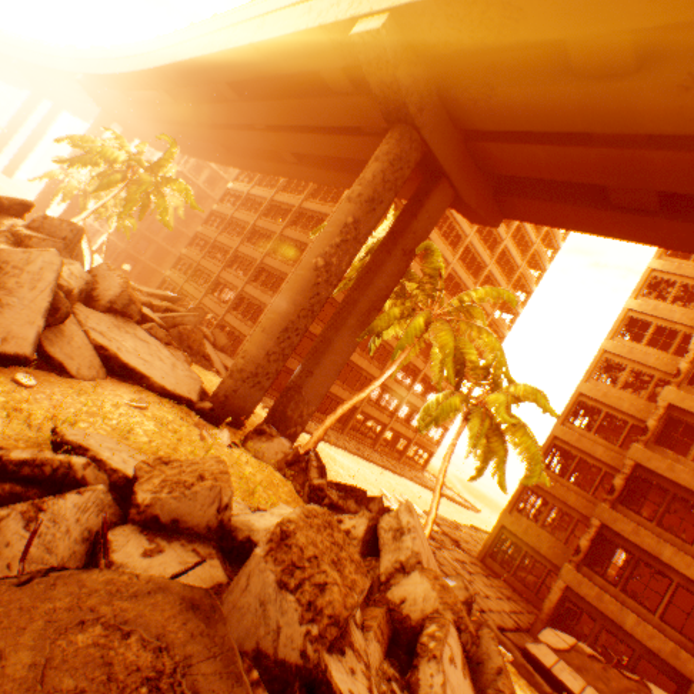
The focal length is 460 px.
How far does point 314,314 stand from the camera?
17.7 metres

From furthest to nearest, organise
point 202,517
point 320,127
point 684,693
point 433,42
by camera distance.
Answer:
point 320,127
point 684,693
point 433,42
point 202,517

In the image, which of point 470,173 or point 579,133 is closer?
point 579,133

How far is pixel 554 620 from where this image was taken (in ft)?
71.1

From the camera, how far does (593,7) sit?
35.6 feet

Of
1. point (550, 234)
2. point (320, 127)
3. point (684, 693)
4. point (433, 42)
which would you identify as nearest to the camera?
point (433, 42)

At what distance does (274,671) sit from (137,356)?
1232 centimetres

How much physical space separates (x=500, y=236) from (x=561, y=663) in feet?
117

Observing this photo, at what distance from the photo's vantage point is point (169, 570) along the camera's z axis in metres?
5.55

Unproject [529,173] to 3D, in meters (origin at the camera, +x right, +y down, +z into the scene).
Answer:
(7.43, -7.16, 18.39)

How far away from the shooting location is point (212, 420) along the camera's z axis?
614 inches

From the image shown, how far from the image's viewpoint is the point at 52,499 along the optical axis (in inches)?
217

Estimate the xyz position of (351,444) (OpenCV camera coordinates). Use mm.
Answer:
(344, 7648, 37235)

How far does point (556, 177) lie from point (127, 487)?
17.9 meters

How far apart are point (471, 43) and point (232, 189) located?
40.3 metres

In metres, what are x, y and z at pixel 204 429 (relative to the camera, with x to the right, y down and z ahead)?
(-4.11, 2.31, 13.29)

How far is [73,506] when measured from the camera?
567 centimetres

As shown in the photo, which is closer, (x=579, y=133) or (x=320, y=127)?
(x=579, y=133)

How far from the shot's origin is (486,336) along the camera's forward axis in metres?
19.7

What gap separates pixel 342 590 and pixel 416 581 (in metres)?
4.22

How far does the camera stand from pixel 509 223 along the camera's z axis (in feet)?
156

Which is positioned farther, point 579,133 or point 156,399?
point 579,133

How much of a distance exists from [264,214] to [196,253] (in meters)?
9.86
